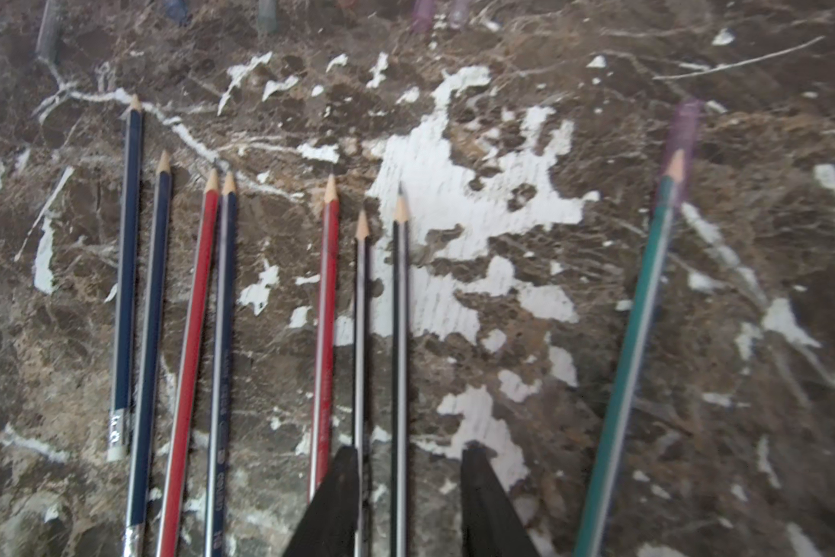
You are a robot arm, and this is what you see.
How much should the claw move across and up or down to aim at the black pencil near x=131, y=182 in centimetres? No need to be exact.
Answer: left by 15, then up by 2
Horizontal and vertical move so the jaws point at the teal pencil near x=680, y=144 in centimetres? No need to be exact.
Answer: right by 11, then up by 5
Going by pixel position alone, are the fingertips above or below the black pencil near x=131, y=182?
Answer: below
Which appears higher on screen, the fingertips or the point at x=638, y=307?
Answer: the point at x=638, y=307
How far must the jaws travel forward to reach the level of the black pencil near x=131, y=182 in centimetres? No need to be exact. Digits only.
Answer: 14
